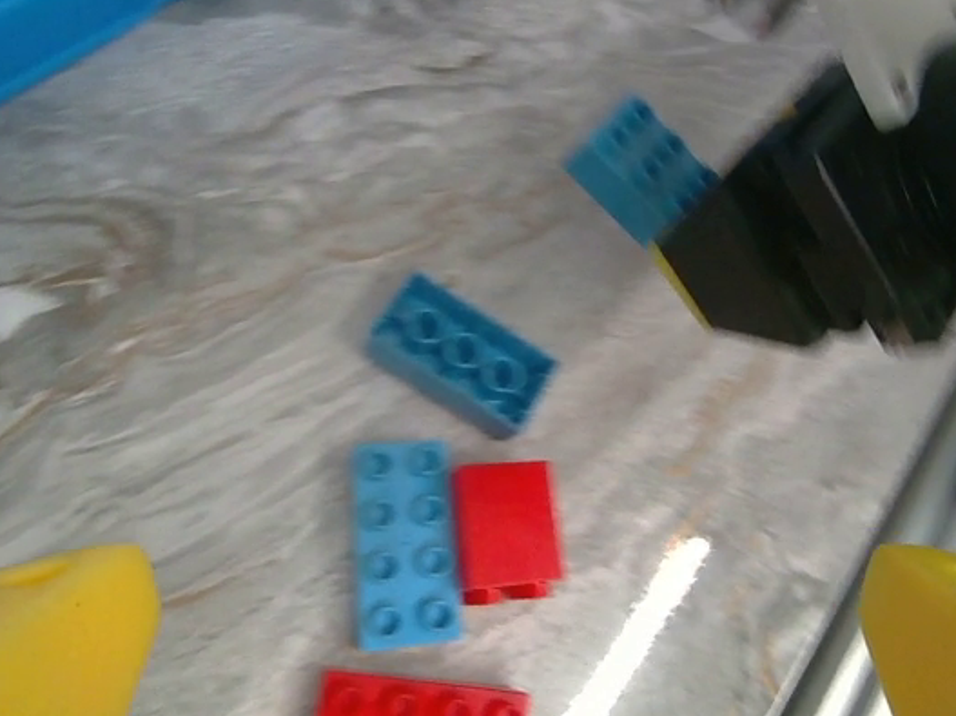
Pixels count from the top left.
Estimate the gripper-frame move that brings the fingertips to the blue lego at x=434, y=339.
left: 1.0 in; down: 1.7 in; forward: 6.1 in
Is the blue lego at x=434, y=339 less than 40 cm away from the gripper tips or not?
yes
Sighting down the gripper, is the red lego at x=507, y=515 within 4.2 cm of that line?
no
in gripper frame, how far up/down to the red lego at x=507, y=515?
down: 3.3 in
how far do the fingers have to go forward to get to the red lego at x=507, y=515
about 4.3 in
